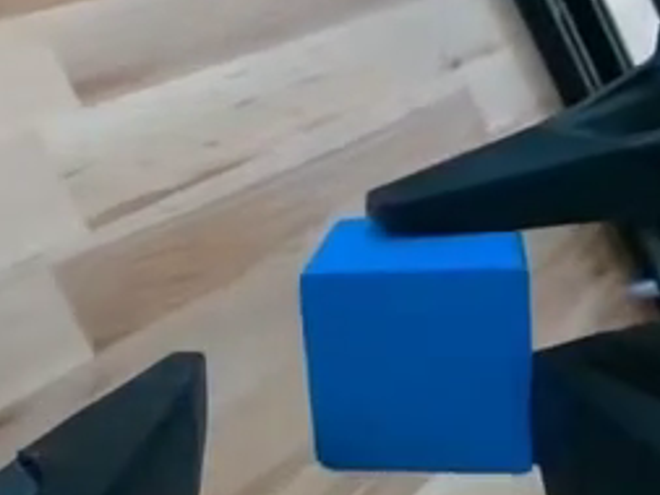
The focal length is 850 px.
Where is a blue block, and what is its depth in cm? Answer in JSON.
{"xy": [416, 303], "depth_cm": 11.4}
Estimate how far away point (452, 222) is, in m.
0.131
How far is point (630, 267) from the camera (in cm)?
56.6
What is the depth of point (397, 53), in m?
0.474
